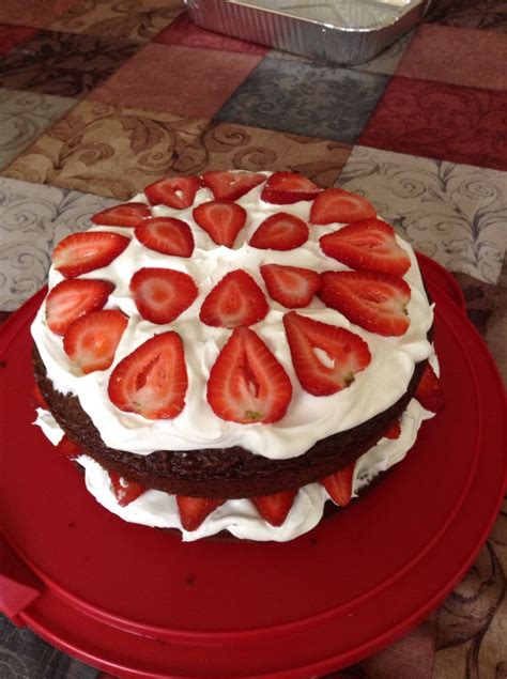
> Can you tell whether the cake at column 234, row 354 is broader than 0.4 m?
nope
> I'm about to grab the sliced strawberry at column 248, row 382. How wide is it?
Something like 0.044 m.
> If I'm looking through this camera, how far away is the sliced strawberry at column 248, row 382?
Approximately 0.592 m.
